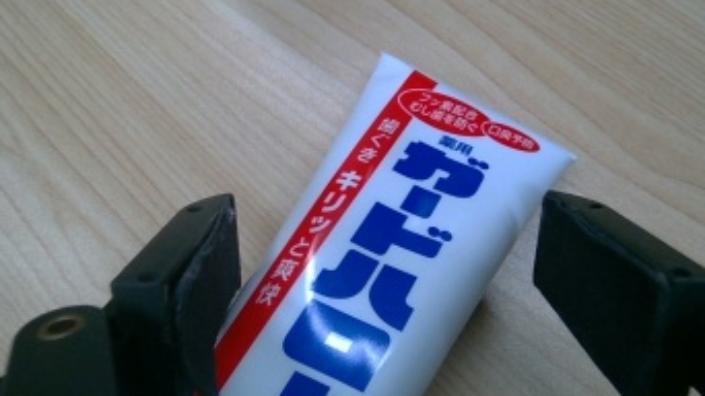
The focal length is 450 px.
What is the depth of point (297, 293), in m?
0.087
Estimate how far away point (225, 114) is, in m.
0.134
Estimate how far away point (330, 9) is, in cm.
14.9
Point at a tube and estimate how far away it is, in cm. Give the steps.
Location: (398, 250)
Opposite edges: (286, 222), (460, 328)
Size in the image = sqrt((460 - 286)^2 + (328 - 222)^2) = 204 px
Actual size: about 4.4 cm
Depth = focal length * actual size / size in the image = 450 * 4.4 / 204 = 9.7 cm
